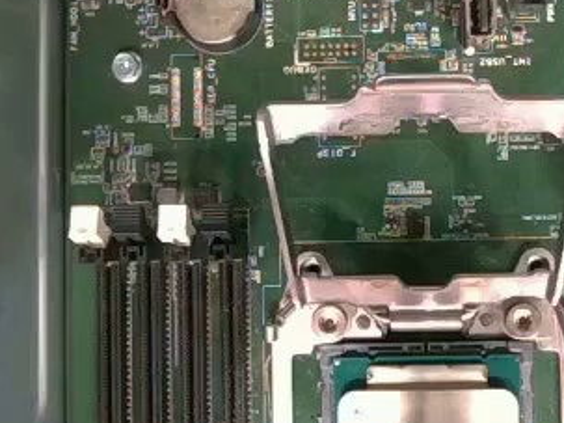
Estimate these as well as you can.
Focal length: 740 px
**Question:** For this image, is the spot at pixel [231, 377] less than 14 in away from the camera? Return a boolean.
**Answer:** True

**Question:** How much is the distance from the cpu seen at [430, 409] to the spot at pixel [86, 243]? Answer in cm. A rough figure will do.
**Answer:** Around 9 cm, point to point.

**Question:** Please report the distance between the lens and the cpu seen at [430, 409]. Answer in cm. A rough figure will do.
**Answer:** I'd say 17 cm.

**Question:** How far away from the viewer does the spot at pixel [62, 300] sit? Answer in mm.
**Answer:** Close to 194 mm.

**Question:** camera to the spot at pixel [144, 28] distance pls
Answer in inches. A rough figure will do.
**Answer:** 8 in from the camera.

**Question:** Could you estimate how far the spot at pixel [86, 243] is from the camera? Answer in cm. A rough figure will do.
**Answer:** Roughly 18 cm from the viewpoint.

